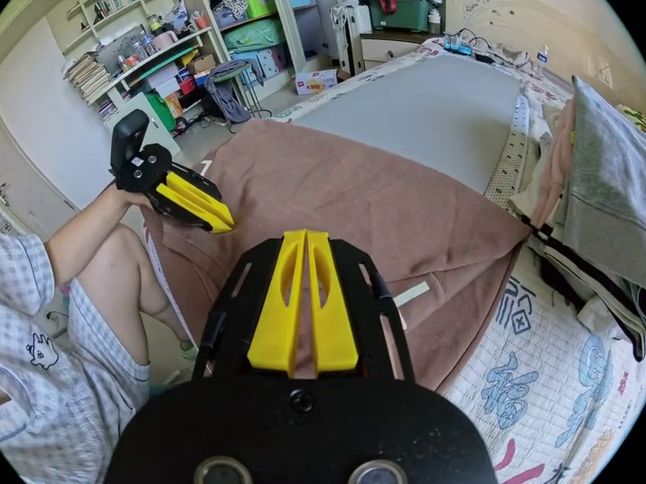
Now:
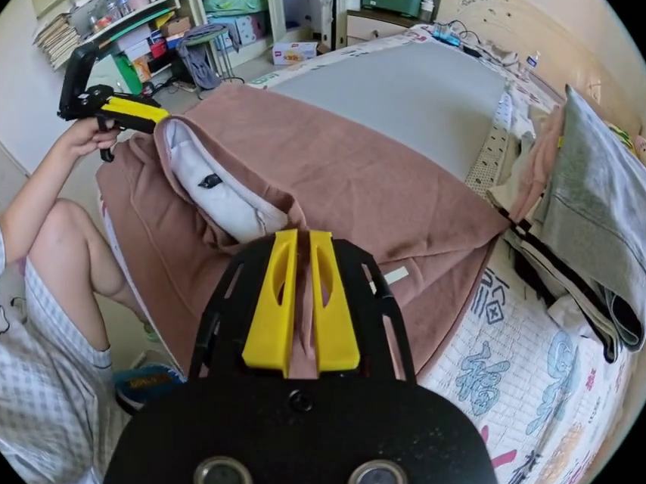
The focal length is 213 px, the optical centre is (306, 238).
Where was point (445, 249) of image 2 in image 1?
[466, 262]
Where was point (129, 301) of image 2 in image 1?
[171, 320]
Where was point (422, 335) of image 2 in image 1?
[444, 346]
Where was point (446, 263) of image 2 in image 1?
[467, 276]
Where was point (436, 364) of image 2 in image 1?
[460, 376]
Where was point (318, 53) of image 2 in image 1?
[338, 80]
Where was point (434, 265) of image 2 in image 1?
[455, 279]
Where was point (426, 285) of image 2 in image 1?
[447, 298]
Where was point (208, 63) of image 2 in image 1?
[236, 97]
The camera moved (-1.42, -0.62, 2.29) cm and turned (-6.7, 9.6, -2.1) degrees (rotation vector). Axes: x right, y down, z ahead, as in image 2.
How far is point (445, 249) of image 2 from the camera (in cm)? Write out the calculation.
Match in image 1: (466, 262)
Lens distortion: too large to triangulate
Estimated depth ≈ 22.3 cm
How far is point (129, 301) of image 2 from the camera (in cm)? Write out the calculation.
Match in image 1: (171, 320)
Lens distortion: too large to triangulate
Estimated depth ≈ 47.6 cm
